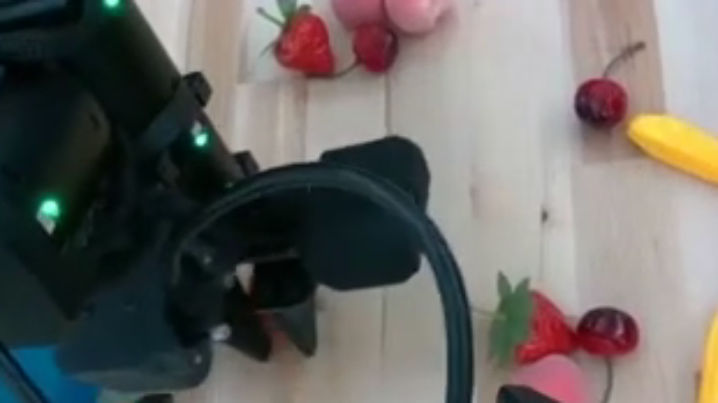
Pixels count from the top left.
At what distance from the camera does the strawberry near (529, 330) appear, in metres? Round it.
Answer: The camera is 0.31 metres from the strawberry near (529, 330).
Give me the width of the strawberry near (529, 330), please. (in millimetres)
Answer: Roughly 31 millimetres.
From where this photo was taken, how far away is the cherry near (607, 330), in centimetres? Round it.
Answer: The camera is 31 centimetres from the cherry near (607, 330).
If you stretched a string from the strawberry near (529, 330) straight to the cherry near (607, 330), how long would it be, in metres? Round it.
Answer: I'd say 0.03 metres.
